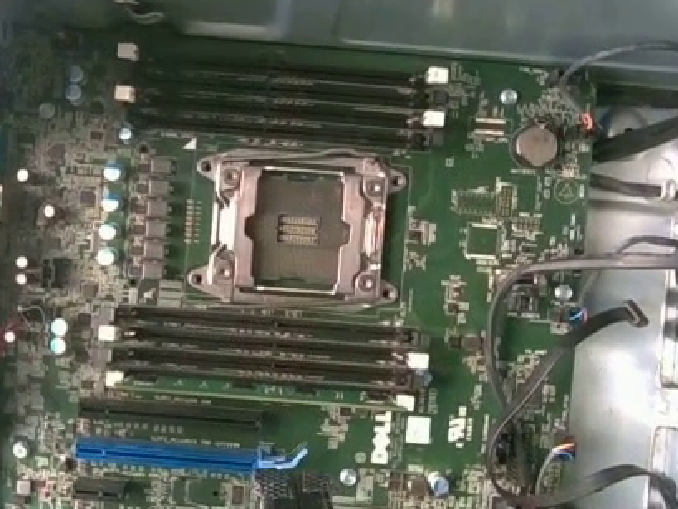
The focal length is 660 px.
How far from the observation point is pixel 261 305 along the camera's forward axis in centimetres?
32.8

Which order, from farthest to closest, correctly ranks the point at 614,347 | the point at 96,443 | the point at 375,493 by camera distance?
the point at 614,347, the point at 375,493, the point at 96,443

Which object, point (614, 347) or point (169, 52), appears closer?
point (169, 52)

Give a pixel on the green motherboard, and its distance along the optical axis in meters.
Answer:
(489, 236), 0.341 meters

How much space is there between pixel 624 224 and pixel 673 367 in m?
0.08

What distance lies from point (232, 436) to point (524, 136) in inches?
8.30

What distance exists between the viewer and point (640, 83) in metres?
0.35

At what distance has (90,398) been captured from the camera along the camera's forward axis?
31.9 cm

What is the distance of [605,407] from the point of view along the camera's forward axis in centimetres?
36.6

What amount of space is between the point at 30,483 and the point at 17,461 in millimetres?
13

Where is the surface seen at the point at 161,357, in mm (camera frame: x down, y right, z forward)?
(52, -90, 323)

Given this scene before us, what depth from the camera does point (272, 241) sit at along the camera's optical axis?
0.33m

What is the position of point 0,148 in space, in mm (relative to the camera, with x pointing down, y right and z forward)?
(-54, -172, 313)

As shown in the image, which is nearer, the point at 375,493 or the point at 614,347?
the point at 375,493

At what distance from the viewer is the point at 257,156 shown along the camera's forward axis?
324mm

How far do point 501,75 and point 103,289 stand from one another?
230 millimetres

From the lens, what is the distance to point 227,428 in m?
0.33

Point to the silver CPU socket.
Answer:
(299,229)

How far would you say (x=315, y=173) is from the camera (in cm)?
32.9
